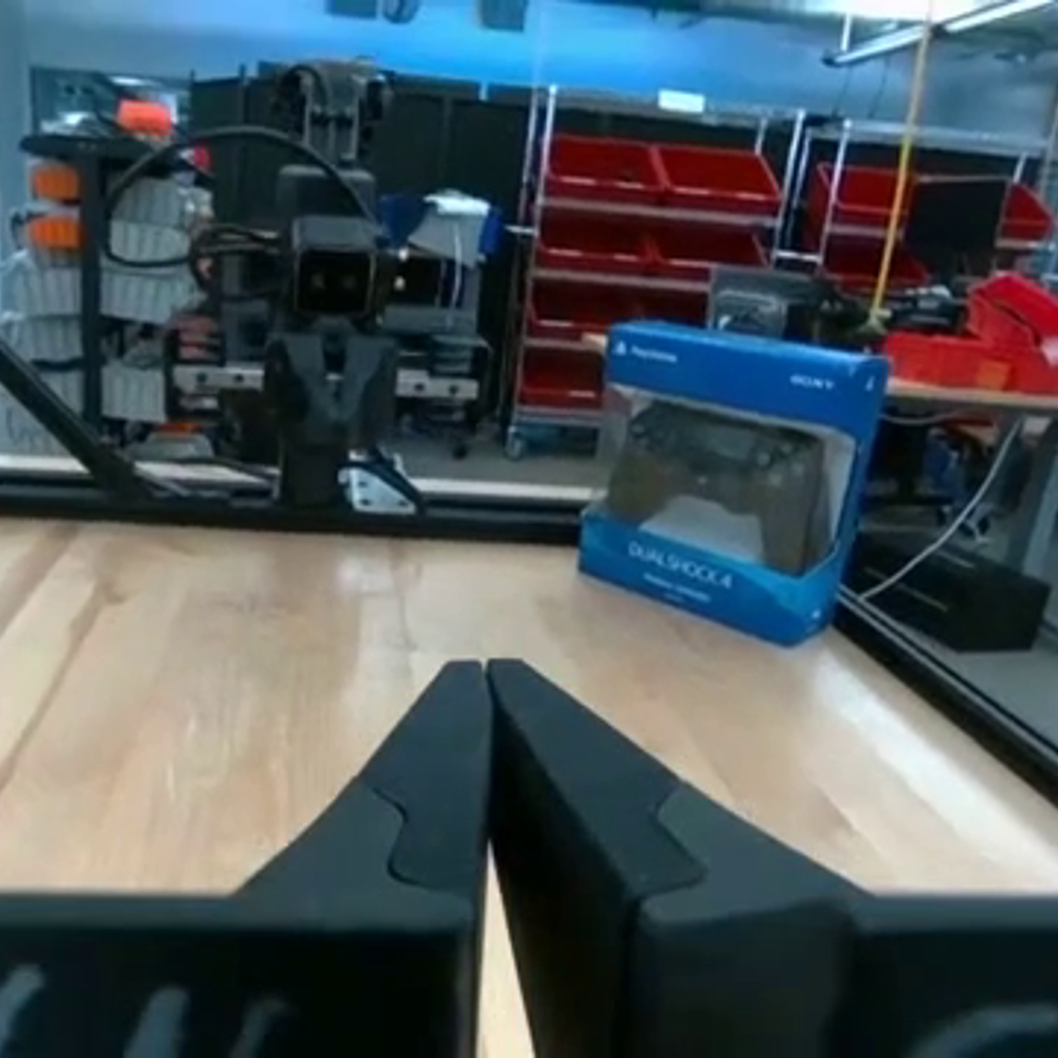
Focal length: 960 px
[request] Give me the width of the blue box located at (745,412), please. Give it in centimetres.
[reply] Roughly 15.3 centimetres.
